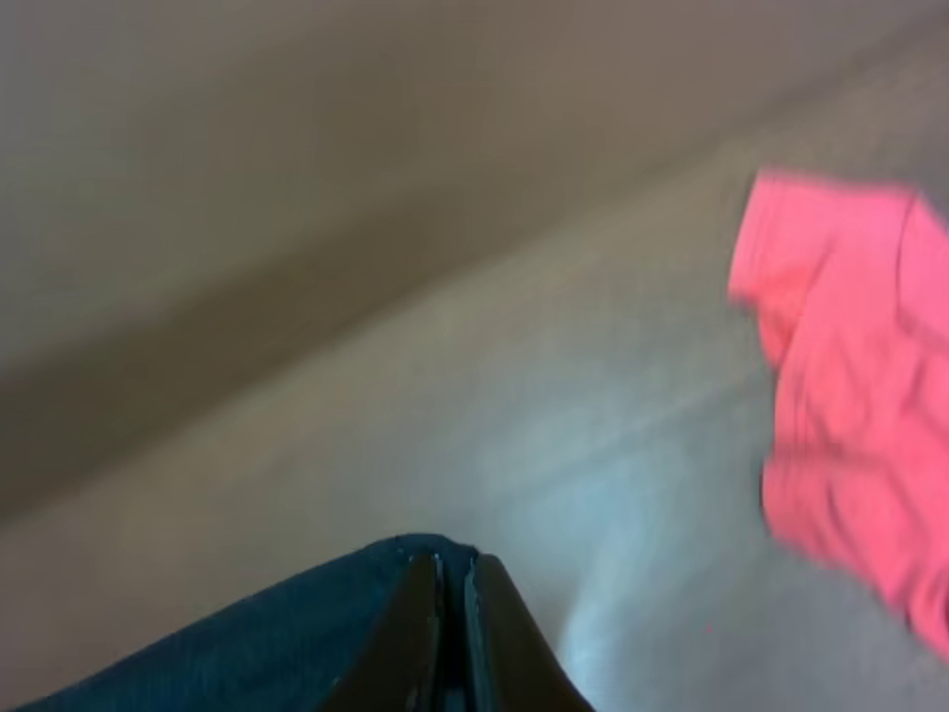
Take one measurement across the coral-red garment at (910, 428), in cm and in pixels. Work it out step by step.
Actual size ≈ 26.6 cm
Opposite edges: (910, 190), (910, 623)
Size in the image = 623 - 190 = 433 px
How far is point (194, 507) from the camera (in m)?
0.481
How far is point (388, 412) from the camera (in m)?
0.465
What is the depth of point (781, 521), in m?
0.373
